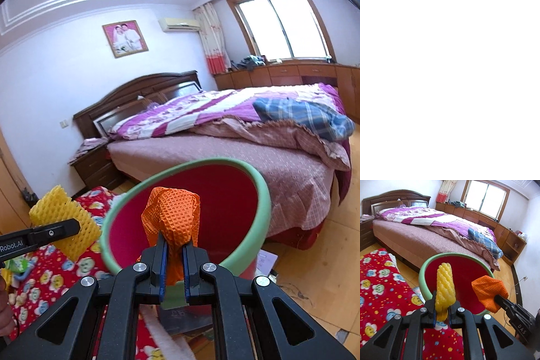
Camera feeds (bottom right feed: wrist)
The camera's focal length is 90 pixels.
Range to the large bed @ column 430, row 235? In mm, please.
700 mm.
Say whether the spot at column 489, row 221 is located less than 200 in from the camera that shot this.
yes
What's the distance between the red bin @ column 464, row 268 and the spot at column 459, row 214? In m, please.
Close to 2.822 m.
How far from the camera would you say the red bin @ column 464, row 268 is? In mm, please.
The red bin @ column 464, row 268 sits about 347 mm away.
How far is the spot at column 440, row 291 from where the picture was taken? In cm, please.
Its depth is about 7.3 cm.
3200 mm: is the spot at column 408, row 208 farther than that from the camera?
no
